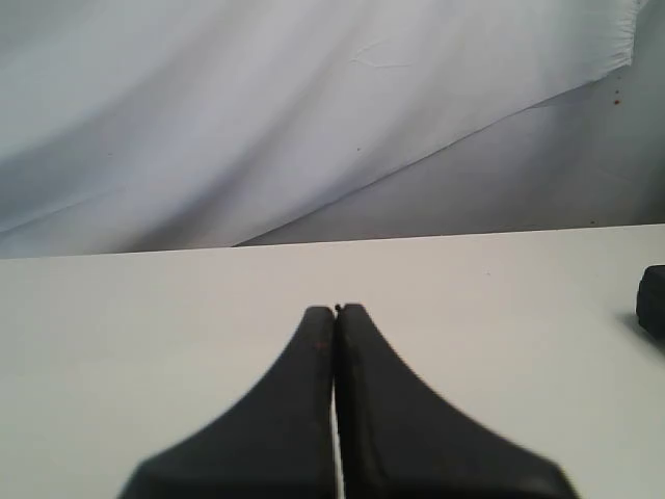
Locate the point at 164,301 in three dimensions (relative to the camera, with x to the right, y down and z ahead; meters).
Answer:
(-0.187, 0.085, 0.576)

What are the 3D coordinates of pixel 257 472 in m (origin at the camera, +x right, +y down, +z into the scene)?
(-0.008, 0.026, 0.054)

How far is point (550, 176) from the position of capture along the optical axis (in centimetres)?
100.5

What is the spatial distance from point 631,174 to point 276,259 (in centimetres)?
76.1

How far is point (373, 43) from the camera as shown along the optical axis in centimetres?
86.7

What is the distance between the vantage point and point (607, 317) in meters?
0.525

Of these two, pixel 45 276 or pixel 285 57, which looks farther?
pixel 285 57

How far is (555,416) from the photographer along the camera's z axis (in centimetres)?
40.4

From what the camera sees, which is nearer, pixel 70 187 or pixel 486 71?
pixel 70 187

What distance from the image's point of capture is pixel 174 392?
44.0 cm

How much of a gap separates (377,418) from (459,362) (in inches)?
16.64

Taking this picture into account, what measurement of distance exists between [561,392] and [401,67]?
0.623 meters

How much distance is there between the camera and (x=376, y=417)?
0.230 feet

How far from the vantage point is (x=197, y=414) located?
41.5 centimetres

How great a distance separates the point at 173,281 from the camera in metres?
0.618

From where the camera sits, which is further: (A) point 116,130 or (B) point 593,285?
(A) point 116,130

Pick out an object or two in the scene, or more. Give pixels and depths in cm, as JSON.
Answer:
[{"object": "case", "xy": [654, 299], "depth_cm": 46.2}]

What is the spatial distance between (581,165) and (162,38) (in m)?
0.792
